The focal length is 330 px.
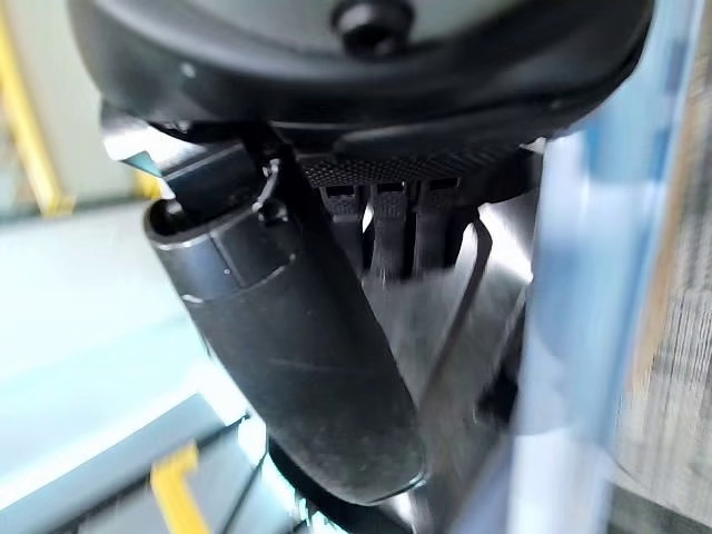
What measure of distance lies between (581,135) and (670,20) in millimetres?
45

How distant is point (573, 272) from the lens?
0.088 m

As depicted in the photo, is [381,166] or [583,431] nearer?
[381,166]

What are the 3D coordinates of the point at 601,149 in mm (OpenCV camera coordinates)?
(61, -32, 84)

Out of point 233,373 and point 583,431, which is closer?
point 233,373

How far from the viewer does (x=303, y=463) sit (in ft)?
0.251

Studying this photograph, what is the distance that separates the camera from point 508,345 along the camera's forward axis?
0.155 meters

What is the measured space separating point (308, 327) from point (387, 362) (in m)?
0.023

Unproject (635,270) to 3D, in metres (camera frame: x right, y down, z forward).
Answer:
(0.072, -0.001, 0.086)

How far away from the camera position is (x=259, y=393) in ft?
0.215

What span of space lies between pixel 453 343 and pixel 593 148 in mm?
117

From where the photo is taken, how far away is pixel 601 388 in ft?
0.307

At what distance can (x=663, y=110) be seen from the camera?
0.280 feet

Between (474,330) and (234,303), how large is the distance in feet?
0.464

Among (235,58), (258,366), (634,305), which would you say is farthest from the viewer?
(634,305)

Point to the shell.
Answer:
(295, 356)

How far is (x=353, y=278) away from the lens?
2.66 inches

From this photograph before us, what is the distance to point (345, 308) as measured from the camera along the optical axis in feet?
0.209
